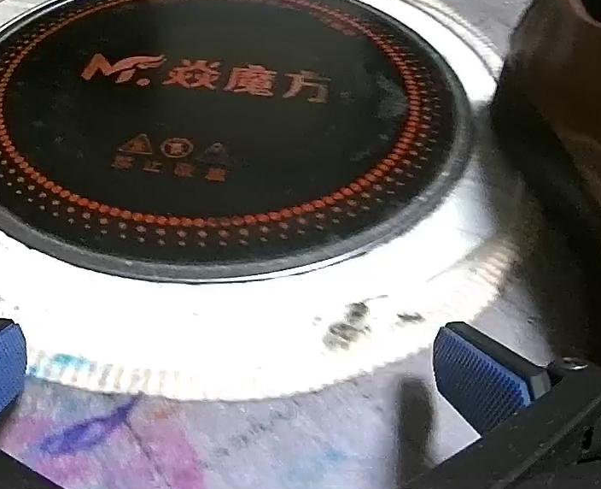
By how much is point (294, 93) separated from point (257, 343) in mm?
133

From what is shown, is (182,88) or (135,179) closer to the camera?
(135,179)

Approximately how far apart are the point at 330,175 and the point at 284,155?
2.0 centimetres

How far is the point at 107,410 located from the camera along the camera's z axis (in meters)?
0.155

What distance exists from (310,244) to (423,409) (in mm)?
69

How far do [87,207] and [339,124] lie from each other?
0.353ft

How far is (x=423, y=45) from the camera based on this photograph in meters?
0.312

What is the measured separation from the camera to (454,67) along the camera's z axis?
29.9 cm

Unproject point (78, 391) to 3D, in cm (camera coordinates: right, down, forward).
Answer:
(-5.8, 4.0, 15.8)

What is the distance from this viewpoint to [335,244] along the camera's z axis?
0.684 ft

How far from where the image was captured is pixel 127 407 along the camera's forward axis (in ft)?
0.514

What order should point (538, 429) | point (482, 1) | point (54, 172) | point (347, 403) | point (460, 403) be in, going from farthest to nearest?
point (482, 1) → point (54, 172) → point (347, 403) → point (460, 403) → point (538, 429)

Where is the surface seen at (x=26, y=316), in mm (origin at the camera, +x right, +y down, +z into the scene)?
(-80, 23, 173)

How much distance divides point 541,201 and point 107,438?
0.169 m

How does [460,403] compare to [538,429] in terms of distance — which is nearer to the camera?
[538,429]

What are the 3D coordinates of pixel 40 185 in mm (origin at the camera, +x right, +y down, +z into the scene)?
(-95, -20, 217)

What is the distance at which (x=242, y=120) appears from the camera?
253 millimetres

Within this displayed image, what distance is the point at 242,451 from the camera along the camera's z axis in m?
0.153

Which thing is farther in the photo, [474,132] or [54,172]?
[474,132]

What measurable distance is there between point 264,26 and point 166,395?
0.213 metres

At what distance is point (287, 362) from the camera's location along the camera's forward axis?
173 millimetres

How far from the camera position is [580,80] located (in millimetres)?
178

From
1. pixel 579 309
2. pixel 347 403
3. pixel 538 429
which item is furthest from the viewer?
pixel 579 309
